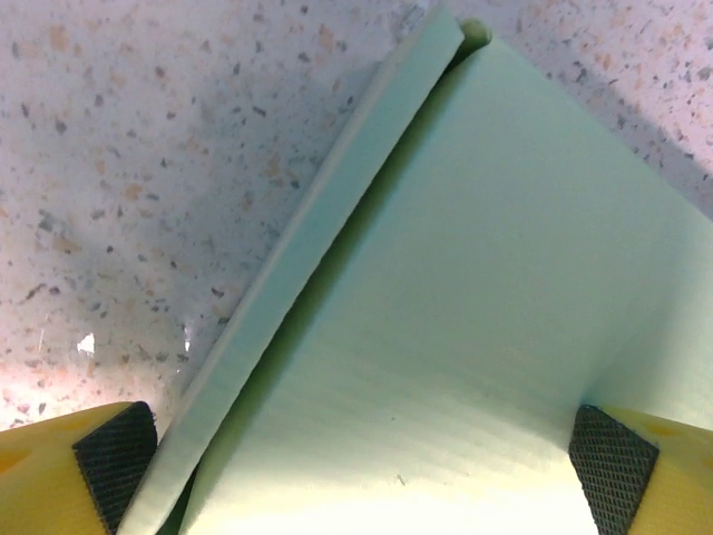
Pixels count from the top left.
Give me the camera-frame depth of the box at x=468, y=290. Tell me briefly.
I'd estimate 77 mm.
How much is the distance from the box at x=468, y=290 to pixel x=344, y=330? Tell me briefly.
Roughly 23 mm.
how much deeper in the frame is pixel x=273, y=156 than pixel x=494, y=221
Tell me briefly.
My estimate is 25 mm.
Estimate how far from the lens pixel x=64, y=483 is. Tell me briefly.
It's 68 mm away.
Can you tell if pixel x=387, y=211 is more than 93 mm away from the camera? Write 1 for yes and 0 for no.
0
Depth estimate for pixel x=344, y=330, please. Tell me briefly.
Pixel x=344, y=330 sits about 73 mm away.
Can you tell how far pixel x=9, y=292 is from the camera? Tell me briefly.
That's 97 mm.
